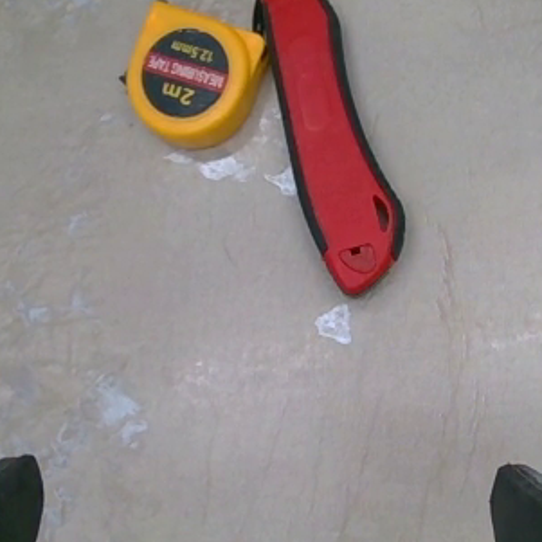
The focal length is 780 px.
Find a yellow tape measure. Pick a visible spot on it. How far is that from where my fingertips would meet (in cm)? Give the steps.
Where the fingertips would meet: pixel (264, 476), depth ≈ 14.8 cm
Yellow tape measure: pixel (195, 63), depth ≈ 34.1 cm
Forward = object depth − fingertip depth = 34.1 − 14.8 = 19.3 cm
Right of the fingertips ≈ -4.0 cm
Down from the fingertips ≈ -14.9 cm
Total distance = √(forward² + right² + down²) = √(19.3² + (-4.0)² + (-14.9)²) = 24.7 cm
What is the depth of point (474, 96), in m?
0.340
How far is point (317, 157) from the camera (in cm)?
33.1
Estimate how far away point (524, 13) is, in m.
0.338
